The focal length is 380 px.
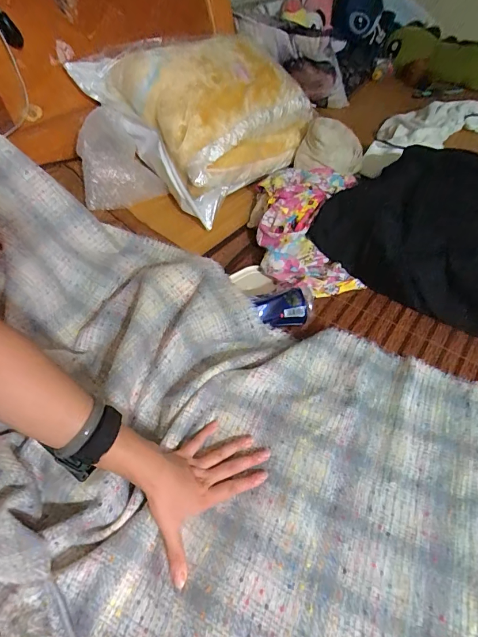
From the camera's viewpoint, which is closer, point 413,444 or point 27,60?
point 413,444

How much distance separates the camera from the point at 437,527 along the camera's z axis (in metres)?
0.469

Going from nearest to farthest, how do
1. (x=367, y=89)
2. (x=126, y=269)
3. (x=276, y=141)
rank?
(x=126, y=269) < (x=276, y=141) < (x=367, y=89)

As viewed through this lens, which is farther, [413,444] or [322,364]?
[322,364]

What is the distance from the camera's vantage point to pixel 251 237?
0.830 m

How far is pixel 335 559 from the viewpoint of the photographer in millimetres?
449

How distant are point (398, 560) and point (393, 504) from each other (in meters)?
0.061

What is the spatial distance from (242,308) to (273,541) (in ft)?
1.091

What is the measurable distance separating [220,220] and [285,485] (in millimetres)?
577

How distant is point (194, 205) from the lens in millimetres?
777

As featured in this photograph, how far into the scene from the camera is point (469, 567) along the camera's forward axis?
17.29 inches

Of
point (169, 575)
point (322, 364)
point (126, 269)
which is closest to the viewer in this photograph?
point (169, 575)

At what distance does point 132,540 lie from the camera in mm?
442

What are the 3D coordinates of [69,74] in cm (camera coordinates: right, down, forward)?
(-35.0, -50.3, 78.5)

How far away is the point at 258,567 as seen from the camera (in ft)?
1.452

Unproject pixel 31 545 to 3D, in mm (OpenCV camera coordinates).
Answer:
(-223, 244, 410)

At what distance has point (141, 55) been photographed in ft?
2.570

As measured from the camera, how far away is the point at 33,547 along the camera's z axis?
1.343ft

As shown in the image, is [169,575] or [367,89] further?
[367,89]

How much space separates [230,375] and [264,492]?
176mm

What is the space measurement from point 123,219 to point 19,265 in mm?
246

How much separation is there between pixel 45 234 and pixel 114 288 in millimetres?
152

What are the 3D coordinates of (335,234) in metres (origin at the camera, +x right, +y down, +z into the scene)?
(0.197, -0.171, 0.778)
